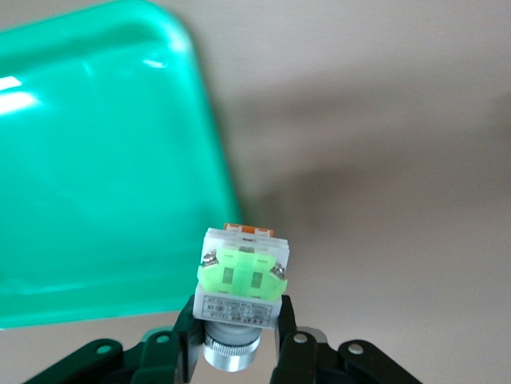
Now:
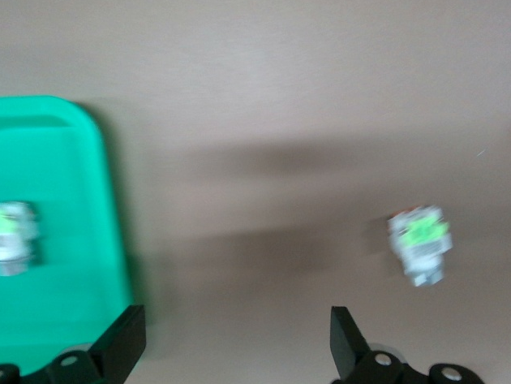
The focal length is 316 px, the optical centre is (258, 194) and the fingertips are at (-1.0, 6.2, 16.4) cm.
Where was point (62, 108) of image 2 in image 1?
[147, 13]
